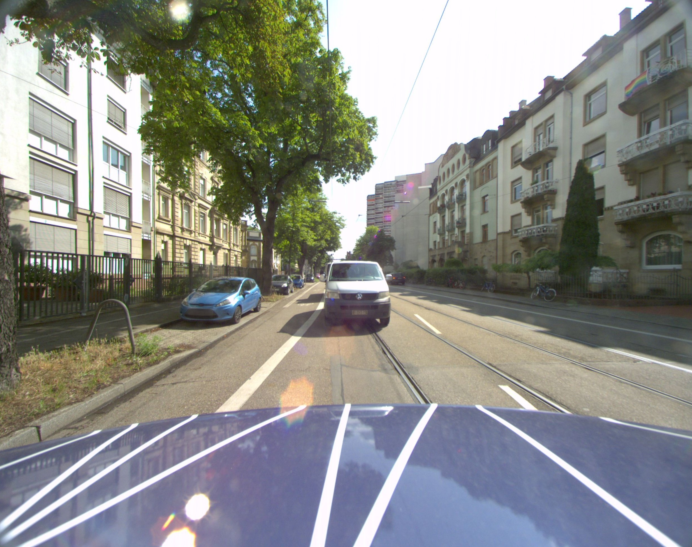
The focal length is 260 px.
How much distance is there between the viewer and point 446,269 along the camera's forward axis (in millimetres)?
27198

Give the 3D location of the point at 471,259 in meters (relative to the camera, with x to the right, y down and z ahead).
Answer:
(16.14, -1.77, 32.55)

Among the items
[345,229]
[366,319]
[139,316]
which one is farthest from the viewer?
[345,229]

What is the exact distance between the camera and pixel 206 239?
28438 mm

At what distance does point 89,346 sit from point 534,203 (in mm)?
28885

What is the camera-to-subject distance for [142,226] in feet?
61.6

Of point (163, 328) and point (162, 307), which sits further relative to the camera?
point (162, 307)

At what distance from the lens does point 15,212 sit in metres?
11.3

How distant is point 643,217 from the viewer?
14.4 metres

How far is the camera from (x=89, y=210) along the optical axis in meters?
14.7

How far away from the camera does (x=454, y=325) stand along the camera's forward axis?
7944 millimetres

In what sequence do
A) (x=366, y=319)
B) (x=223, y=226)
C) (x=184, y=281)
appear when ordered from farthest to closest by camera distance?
(x=223, y=226)
(x=184, y=281)
(x=366, y=319)

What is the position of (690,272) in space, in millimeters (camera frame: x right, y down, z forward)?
(17073, -29, 12467)

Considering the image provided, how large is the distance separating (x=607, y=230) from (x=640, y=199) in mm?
2457

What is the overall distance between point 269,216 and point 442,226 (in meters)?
33.7

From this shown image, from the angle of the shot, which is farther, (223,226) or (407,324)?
(223,226)

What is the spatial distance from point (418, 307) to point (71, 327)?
1207cm

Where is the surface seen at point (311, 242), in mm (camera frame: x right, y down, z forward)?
(-4182, -3788, 31007)

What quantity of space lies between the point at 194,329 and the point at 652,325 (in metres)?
14.8

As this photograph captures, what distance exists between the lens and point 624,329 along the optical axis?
777cm

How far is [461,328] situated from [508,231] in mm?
23954

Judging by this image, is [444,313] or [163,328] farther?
[444,313]

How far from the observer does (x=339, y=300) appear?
669 centimetres
